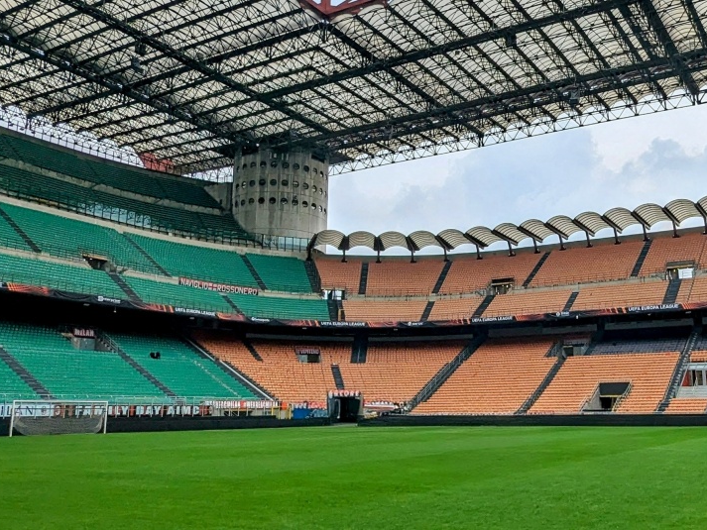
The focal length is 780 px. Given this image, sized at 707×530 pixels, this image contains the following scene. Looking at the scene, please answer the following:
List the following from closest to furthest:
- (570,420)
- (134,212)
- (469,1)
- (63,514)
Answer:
1. (63,514)
2. (469,1)
3. (570,420)
4. (134,212)

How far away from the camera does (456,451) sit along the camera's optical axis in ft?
61.8

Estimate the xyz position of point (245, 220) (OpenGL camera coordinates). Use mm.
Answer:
(-7985, 3427, -61995)

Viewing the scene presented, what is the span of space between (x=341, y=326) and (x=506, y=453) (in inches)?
1438

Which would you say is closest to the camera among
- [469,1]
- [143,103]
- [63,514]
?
[63,514]

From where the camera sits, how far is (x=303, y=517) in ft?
26.8

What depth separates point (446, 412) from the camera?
148ft

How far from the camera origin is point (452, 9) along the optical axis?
33921 millimetres

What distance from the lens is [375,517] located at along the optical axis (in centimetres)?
807

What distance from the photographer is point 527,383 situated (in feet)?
152

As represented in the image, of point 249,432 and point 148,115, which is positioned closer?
point 249,432

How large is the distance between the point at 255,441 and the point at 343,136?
98.6ft

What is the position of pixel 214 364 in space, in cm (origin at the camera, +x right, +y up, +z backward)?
(-813, -600, -4913)

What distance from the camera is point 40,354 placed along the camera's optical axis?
41.0 meters

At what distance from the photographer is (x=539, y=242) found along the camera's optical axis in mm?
58532

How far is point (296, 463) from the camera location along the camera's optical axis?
15826 mm

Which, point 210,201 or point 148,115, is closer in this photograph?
point 148,115

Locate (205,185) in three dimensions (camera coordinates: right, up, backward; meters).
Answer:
(-11.42, 6.33, -64.90)

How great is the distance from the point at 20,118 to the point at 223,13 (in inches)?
980

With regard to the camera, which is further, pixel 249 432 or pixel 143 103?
pixel 143 103

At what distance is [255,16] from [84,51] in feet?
35.3

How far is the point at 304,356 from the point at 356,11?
27.3 m

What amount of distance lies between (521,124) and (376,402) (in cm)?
1965
